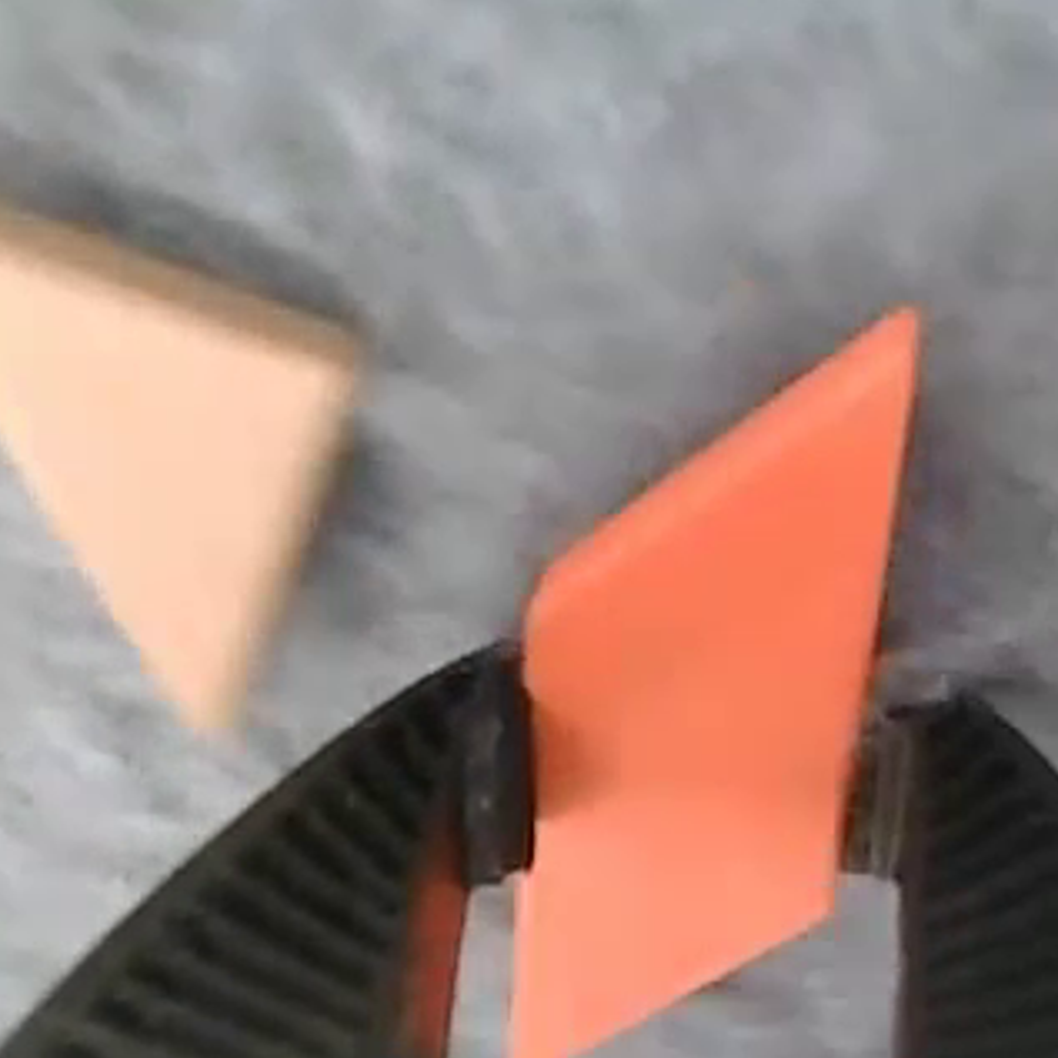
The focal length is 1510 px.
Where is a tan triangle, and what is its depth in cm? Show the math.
Position in the image: (121, 415)
Endpoints: (11, 461), (257, 295)
Size in the image = sqrt((257 - 11)**2 + (461 - 295)**2) = 297 px
Real size ~ 2.1 cm
Depth = focal length * real size / size in the image = 1510 * 2.1 / 297 = 10.7 cm
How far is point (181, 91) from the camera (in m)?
0.105
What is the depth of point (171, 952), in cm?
9.1
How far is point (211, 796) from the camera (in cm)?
13.4
